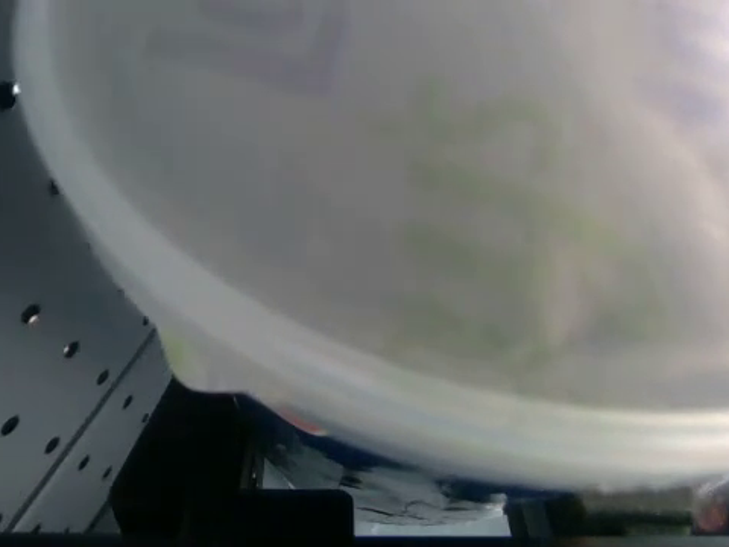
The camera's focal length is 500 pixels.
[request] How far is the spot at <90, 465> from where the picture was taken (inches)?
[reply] Around 6.5 inches.
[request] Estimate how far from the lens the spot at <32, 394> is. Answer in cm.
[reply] 12.7 centimetres.
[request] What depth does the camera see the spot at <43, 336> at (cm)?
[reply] Looks like 12.4 centimetres.
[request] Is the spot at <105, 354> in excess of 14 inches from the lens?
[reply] nope
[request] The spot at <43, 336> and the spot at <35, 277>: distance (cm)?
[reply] About 1.8 centimetres apart.
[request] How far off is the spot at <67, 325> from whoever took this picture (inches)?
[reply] Close to 5.2 inches.
